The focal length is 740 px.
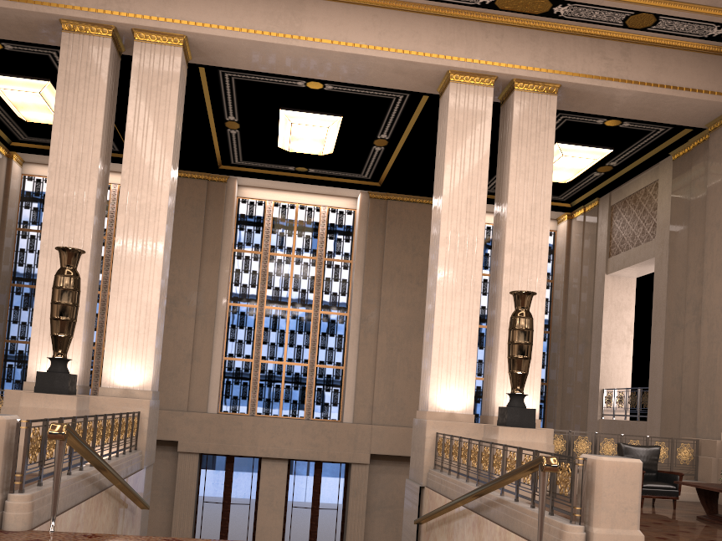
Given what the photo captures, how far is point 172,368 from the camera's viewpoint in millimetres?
17016

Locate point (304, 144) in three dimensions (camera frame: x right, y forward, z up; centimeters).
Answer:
(-115, 1536, 253)

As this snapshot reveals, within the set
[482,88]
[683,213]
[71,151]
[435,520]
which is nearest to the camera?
[435,520]

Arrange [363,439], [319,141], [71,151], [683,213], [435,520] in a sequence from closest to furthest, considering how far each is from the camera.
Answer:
[435,520]
[71,151]
[683,213]
[319,141]
[363,439]

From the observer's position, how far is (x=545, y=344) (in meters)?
19.0

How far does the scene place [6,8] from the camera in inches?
433

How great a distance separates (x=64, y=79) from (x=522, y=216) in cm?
707

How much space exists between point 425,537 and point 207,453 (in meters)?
8.36

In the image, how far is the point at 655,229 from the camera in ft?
48.9

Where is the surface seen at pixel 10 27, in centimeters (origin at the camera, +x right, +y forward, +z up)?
(-524, 1153, 361)

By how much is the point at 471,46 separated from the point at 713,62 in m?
3.97

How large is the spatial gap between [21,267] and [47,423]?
13161 millimetres

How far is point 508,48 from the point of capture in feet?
39.0

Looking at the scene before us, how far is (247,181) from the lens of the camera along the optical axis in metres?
18.3

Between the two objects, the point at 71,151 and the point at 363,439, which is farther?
the point at 363,439

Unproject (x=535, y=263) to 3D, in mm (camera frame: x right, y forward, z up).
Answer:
(2705, 11514, 95)

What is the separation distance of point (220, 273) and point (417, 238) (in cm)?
486

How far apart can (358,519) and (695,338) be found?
8.43 metres

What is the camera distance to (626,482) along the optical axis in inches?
224

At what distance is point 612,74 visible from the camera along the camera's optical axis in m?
12.0

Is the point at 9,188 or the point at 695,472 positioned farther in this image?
the point at 9,188

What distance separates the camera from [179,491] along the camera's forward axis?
53.5ft

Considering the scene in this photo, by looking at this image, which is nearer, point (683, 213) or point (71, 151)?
point (71, 151)
